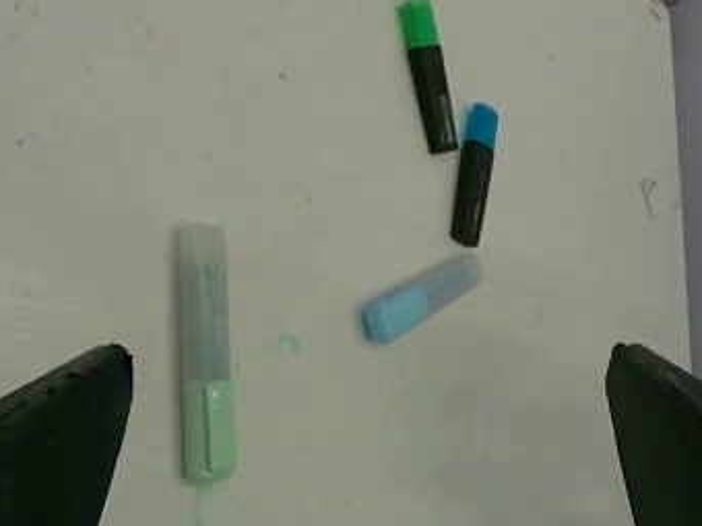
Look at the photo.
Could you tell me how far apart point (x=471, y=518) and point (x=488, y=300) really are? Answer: 14.8cm
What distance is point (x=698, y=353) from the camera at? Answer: 86.1cm
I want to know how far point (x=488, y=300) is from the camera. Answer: 57.0cm
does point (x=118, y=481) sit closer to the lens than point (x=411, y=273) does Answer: yes
